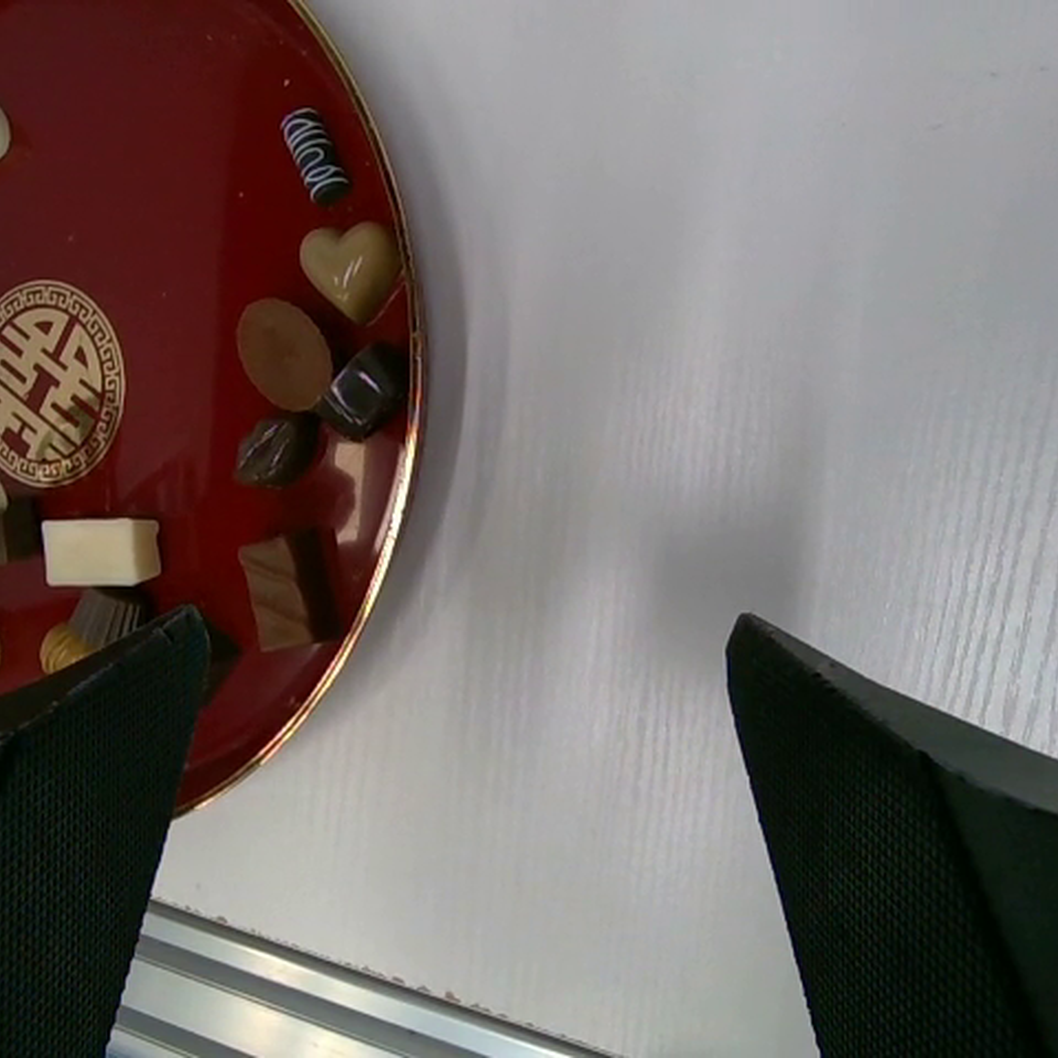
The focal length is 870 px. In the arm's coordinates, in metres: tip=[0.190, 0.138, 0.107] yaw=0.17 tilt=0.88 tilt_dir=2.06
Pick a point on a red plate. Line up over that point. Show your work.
Red plate: pixel (146, 188)
Spot straight below the gripper: (595, 577)
Gap right in the picture ≈ -0.145 m
Gap up in the picture ≈ 0.119 m
Picture right, in the arm's axes = (cos(yaw), sin(yaw)) = (cos(0.17), sin(0.17)) = (0.986, 0.169)
Picture up, in the arm's axes = (-sin(yaw), cos(yaw)) = (-0.169, 0.986)
Move = gap right × picture right + gap up × picture up = -0.145 × (0.986, 0.169) + 0.119 × (-0.169, 0.986) = (-0.163, 0.093) m
Target = tip + move = (0.190, 0.138) + (-0.163, 0.093) = (0.027, 0.231) m
Length of the move = √((-0.163)² + 0.093²) = 0.188 m
Lined up already (within 0.02 m)? 0.188 ≥ 0.02, so no
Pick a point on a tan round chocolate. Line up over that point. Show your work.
Tan round chocolate: pixel (287, 358)
Spot straight below the gripper: (595, 577)
Gap right in the picture ≈ -0.083 m
Gap up in the picture ≈ 0.061 m
Picture right, in the arm's axes = (cos(yaw), sin(yaw)) = (cos(0.17), sin(0.17)) = (0.986, 0.169)
Picture up, in the arm's axes = (-sin(yaw), cos(yaw)) = (-0.169, 0.986)
Move = gap right × picture right + gap up × picture up = -0.083 × (0.986, 0.169) + 0.061 × (-0.169, 0.986) = (-0.092, 0.046) m
Target = tip + move = (0.190, 0.138) + (-0.092, 0.046) = (0.098, 0.184) m
Length of the move = √((-0.092)² + 0.046²) = 0.103 m
Lined up already (within 0.02 m)? 0.103 ≥ 0.02, so no
